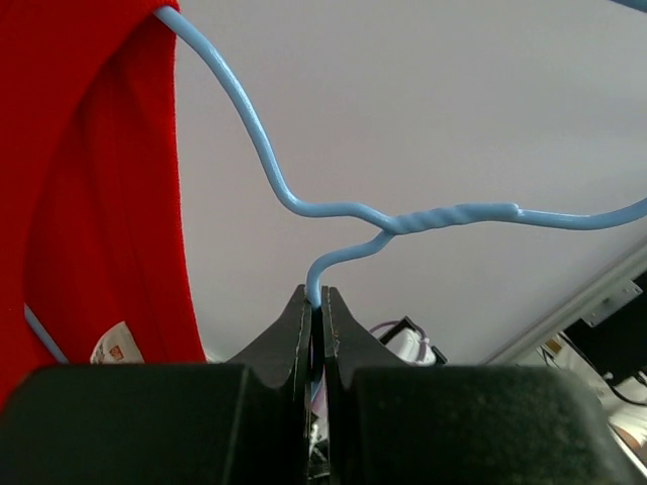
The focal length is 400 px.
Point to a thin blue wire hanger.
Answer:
(404,216)

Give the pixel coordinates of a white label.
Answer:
(119, 347)

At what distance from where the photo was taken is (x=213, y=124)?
693mm

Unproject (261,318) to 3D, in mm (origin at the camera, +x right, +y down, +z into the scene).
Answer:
(-130, 148, 805)

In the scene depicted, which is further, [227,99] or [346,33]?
[227,99]

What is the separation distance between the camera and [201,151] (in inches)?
28.03

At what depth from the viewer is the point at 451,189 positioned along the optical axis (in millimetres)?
658

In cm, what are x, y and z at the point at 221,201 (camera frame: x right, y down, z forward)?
(-19.3, -8.3, 73.6)

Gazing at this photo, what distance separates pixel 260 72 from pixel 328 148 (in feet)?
0.547

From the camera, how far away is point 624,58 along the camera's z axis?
553 mm

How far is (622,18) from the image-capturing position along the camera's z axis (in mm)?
538

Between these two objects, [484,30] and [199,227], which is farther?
[199,227]

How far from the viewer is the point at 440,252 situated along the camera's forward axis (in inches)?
27.46

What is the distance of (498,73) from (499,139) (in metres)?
0.099

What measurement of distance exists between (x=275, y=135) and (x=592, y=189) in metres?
0.525

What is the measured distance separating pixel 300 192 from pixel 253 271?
0.616ft

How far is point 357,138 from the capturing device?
0.657 m

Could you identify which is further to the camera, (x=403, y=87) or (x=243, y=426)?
(x=403, y=87)

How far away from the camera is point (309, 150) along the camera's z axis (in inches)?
26.67
